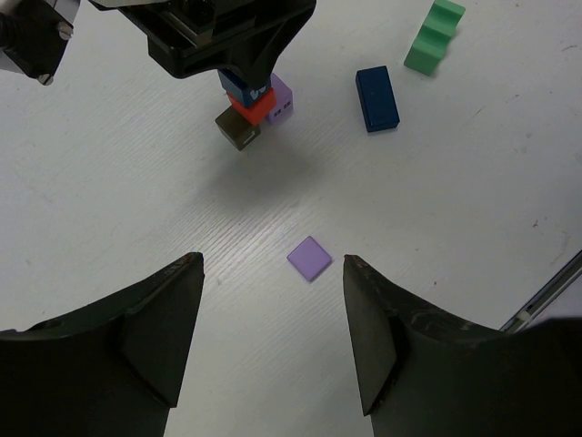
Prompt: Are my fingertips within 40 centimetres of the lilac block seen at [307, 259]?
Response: yes

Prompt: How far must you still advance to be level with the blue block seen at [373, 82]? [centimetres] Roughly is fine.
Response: Roughly 24 centimetres.

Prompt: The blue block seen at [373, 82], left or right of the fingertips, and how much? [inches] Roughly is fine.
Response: It's 4 inches to the right.

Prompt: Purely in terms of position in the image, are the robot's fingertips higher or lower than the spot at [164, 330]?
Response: The robot's fingertips are higher in the image.

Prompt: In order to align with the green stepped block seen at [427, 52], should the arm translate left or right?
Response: My answer: right.

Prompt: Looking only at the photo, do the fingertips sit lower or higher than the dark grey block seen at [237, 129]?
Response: In the photo, the fingertips appear lower than the dark grey block seen at [237, 129].

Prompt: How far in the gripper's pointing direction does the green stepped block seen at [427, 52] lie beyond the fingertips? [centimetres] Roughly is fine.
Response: Something like 25 centimetres.

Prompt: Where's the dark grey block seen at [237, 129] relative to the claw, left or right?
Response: Left, that's it.

